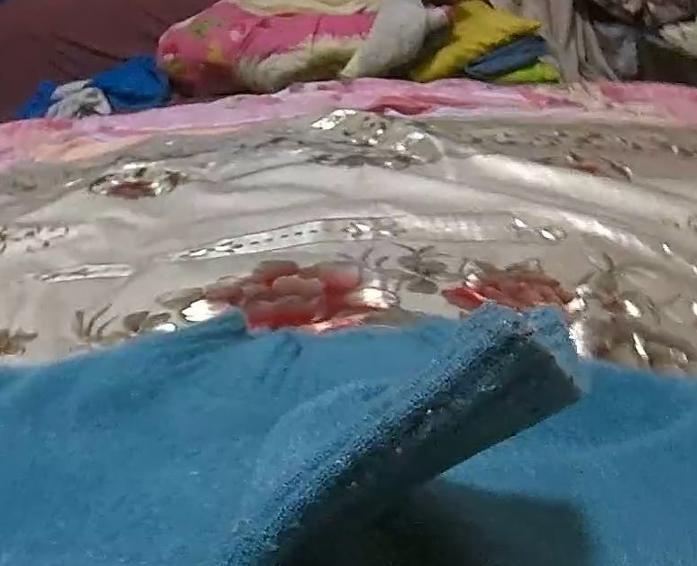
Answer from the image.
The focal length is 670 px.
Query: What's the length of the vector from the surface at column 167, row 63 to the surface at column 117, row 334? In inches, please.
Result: Around 58.3 in, point to point.
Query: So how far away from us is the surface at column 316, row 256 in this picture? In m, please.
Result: Approximately 0.425 m.
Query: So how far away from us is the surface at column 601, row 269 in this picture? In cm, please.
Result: 40.6 cm, roughly.
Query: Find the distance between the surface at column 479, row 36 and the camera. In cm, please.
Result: The surface at column 479, row 36 sits about 161.7 cm away.
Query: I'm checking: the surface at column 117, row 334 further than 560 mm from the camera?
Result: nope
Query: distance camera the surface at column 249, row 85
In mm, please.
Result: Roughly 1551 mm from the viewpoint.
